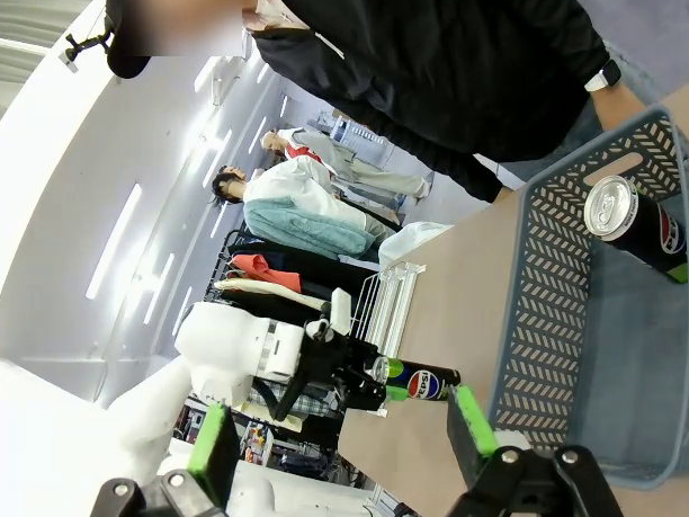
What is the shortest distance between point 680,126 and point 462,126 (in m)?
0.357

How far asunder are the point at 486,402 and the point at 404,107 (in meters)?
0.481

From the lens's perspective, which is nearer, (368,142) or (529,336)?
(529,336)

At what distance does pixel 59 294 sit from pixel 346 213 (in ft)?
7.605

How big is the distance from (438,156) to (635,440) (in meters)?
0.626

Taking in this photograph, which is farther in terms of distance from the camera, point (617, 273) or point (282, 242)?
point (282, 242)

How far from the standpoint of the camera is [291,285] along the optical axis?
2.022m

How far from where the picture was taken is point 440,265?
92.0 cm

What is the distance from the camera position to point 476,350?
0.648 m

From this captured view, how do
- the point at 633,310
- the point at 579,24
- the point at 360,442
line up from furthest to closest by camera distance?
the point at 360,442
the point at 579,24
the point at 633,310

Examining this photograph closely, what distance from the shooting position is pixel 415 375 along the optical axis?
59.0cm

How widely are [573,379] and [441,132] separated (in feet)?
1.458

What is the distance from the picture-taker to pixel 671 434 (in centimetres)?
26.4

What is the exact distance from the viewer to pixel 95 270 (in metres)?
3.045

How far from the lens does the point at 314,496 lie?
1.841m

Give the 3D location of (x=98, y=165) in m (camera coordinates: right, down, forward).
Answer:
(-1.895, -0.723, 2.691)

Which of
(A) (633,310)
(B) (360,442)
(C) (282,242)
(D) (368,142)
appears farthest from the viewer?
(D) (368,142)

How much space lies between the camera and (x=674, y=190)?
347 millimetres

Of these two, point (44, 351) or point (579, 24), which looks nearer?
point (579, 24)

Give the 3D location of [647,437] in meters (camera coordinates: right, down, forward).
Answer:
(0.294, 0.173, 0.288)

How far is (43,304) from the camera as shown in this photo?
2.462 m

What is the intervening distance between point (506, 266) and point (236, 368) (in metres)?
0.468

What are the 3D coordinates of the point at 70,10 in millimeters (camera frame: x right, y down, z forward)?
(-2003, -1808, 2079)
